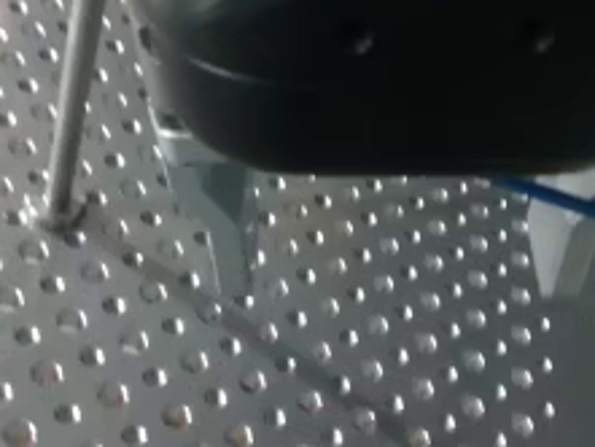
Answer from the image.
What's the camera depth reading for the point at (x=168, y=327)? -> 271 millimetres
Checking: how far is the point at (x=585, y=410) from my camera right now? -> 307 millimetres
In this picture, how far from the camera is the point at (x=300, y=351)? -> 282 millimetres
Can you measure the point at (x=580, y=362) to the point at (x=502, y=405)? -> 47 millimetres
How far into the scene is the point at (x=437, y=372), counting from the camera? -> 296 millimetres
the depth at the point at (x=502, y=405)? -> 296 millimetres
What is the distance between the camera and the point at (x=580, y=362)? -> 322 millimetres
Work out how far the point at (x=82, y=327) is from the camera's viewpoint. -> 261 millimetres
